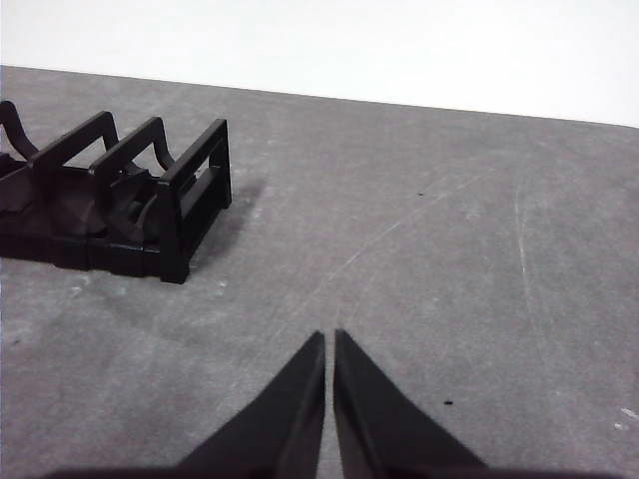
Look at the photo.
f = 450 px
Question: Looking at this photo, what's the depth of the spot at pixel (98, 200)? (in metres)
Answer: 0.29 metres or so.

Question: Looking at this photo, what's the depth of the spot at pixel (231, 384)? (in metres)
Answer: 0.25 metres or so.

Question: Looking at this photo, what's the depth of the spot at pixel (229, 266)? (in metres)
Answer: 0.33 metres or so.

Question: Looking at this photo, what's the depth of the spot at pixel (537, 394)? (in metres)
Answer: 0.26 metres or so.

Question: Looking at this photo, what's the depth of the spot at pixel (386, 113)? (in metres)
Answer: 0.66 metres or so.

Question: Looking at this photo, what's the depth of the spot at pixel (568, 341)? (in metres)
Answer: 0.30 metres or so.

